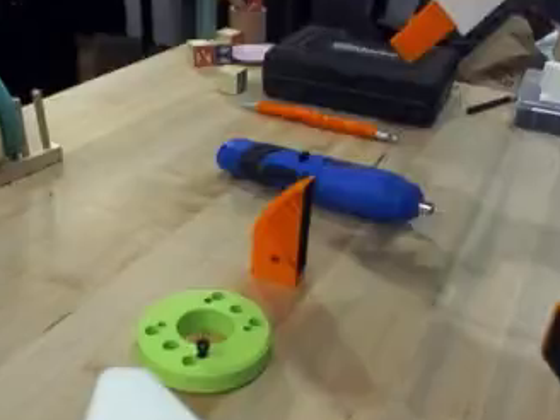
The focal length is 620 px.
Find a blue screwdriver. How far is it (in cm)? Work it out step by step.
Position in the image: (364, 192)
Edges: (217, 155), (432, 209)
Size in the image = sqrt((432 - 217)**2 + (209 - 155)**2) = 222 px
Physical size ~ 21.5 cm
Depth = focal length * physical size / size in the image = 620 * 21.5 / 222 = 60.0 cm
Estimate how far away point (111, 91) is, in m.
0.825
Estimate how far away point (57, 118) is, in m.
0.737
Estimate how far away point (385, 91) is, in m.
0.768
